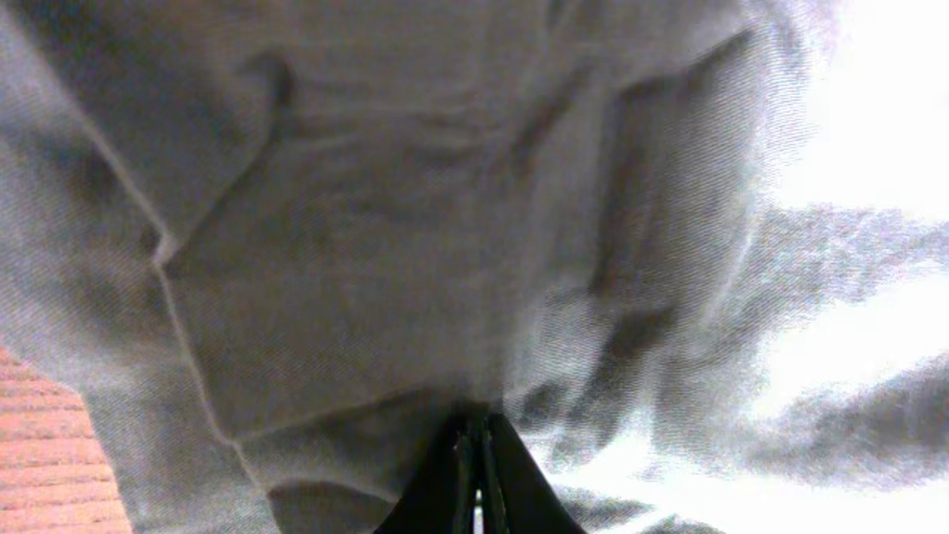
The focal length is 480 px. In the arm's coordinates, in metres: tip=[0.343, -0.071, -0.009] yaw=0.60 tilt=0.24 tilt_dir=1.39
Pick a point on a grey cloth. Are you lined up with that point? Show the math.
Grey cloth: at (377, 212)
Going straight down, the gripper lands at: (472, 436)
Gap right in the image ~ -0.017 m
Gap up in the image ~ 0.044 m
Image right, in the arm's axes = (cos(yaw), sin(yaw)) = (cos(0.60), sin(0.60)) = (0.825, 0.565)
Image up, in the arm's axes = (-sin(yaw), cos(yaw)) = (-0.565, 0.825)
Move = gap right * image right + gap up * image up = -0.017 * (0.825, 0.565) + 0.044 * (-0.565, 0.825) = (-0.039, 0.027) m
New position = tip + move = (0.343, -0.071) + (-0.039, 0.027) = (0.304, -0.044) m
Length of the move = sqrt((-0.039)**2 + 0.027**2) = 0.047 m
Lined up (within 0.02 m)? 0.047 >= 0.02, so no
